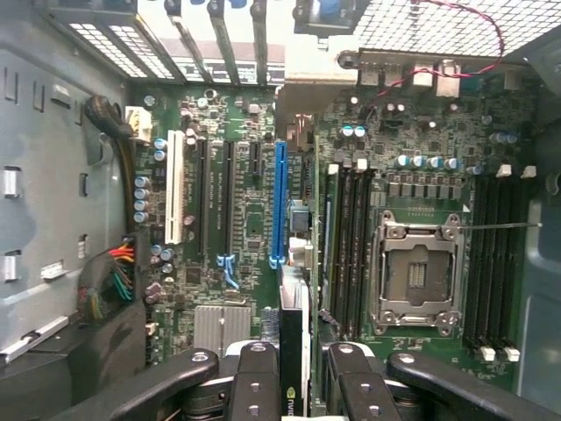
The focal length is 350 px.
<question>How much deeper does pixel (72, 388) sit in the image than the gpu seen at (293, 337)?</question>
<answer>~4.3 cm.</answer>
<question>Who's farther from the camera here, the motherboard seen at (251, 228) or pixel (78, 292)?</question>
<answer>The motherboard seen at (251, 228).</answer>
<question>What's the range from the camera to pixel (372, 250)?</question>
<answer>~27.9 cm.</answer>
